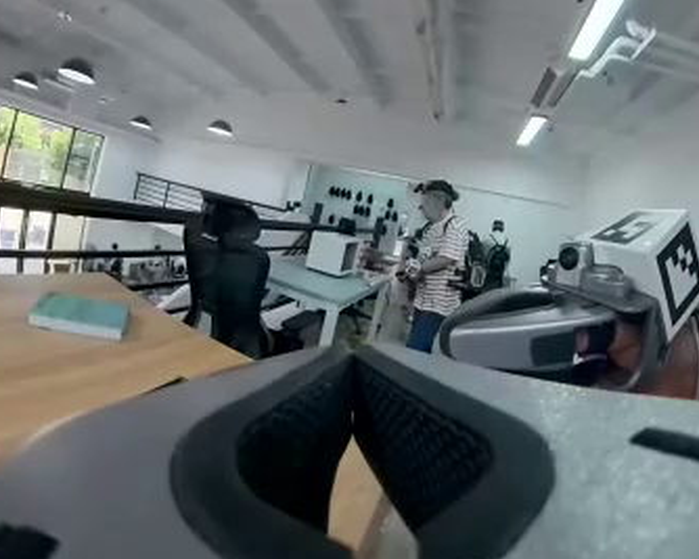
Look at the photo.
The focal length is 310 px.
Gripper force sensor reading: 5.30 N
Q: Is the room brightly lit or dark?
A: The room is brightly lit, with daylight from the windows and lit ceiling lights.
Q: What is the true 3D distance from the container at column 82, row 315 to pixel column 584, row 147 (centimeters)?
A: 665
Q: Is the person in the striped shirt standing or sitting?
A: The person in the striped shirt is standing.
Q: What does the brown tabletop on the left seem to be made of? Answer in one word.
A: Wood
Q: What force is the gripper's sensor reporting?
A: The gripper's force sensor is reporting 5.30 N.
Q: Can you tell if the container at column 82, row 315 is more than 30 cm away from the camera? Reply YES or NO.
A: YES
